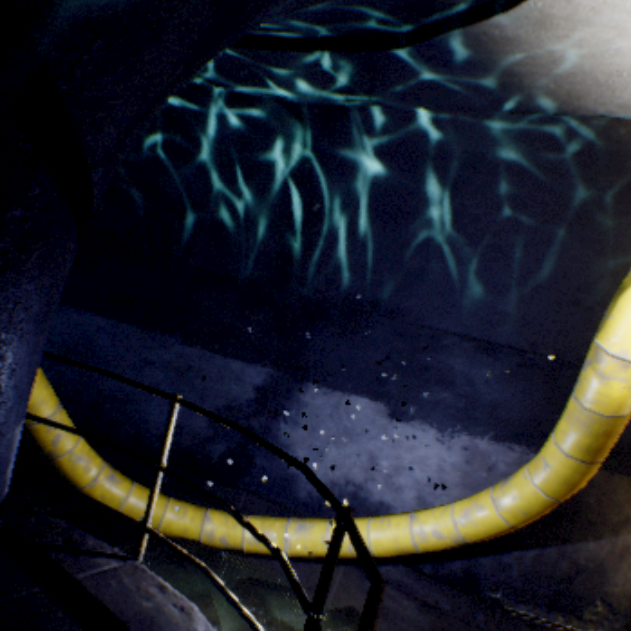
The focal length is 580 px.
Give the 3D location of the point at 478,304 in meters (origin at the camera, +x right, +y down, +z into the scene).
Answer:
(1.59, -0.07, 5.86)

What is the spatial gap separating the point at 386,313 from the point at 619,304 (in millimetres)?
2818

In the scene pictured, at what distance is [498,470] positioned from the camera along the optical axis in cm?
572

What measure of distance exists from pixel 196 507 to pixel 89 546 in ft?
7.60

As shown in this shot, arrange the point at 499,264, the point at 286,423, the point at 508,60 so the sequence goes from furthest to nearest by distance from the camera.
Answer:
the point at 286,423, the point at 499,264, the point at 508,60

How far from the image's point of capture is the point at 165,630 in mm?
3168

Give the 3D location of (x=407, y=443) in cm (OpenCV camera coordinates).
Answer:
(100, 142, 621)

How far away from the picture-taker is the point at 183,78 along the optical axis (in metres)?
2.44

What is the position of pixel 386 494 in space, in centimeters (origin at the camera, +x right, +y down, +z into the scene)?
(78, 201, 626)

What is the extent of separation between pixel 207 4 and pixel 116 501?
5.14 m

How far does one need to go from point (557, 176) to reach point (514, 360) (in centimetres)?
176

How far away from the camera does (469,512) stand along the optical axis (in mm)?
5180

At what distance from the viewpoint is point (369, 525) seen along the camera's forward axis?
18.8 feet

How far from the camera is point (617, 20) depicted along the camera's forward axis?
310cm

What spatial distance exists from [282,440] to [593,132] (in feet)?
14.6

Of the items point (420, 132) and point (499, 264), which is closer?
point (420, 132)

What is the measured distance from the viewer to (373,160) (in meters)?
5.70

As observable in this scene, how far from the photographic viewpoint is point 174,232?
23.5 feet

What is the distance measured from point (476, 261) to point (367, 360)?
1605 mm

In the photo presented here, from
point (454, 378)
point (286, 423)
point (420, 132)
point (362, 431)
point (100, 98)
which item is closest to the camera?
point (100, 98)

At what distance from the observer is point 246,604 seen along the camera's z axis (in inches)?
201

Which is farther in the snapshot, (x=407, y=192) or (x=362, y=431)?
(x=362, y=431)

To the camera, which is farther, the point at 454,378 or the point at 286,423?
the point at 286,423
